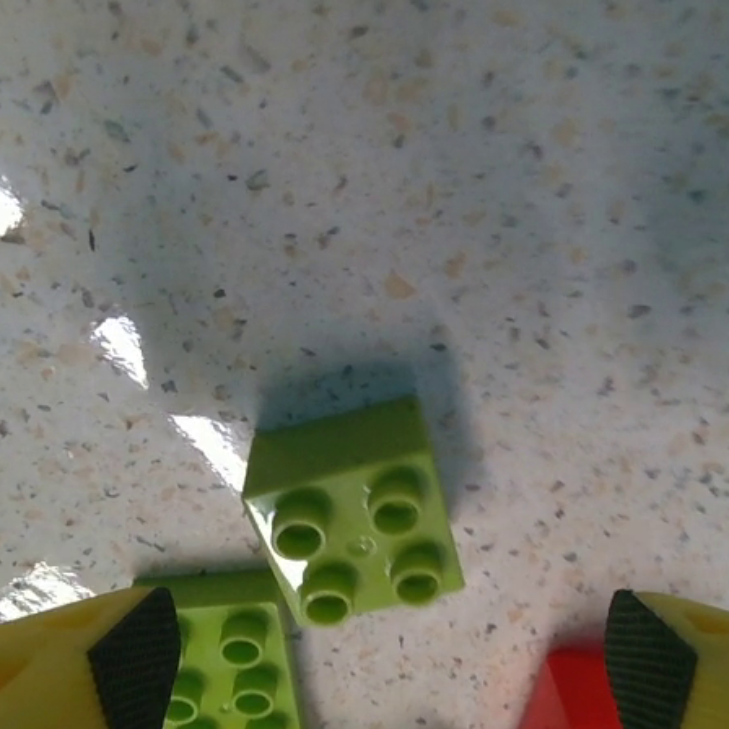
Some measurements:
(1) Viewing this photo on a small screen that starts at the top and scrolls down, which of the oblong brick located at (230, 685) or the square brick located at (350, 529) comes into view first?
Solution: the square brick
(2) Which edge of the image, left or right, should be trimmed inward to remove the oblong brick located at (230, 685) while keeping the square brick located at (350, 529)?
Solution: left
(3) Counting pixel columns from the left edge, does the oblong brick located at (230, 685) sit in a lower-numbered column than the square brick located at (350, 529)?
Solution: yes
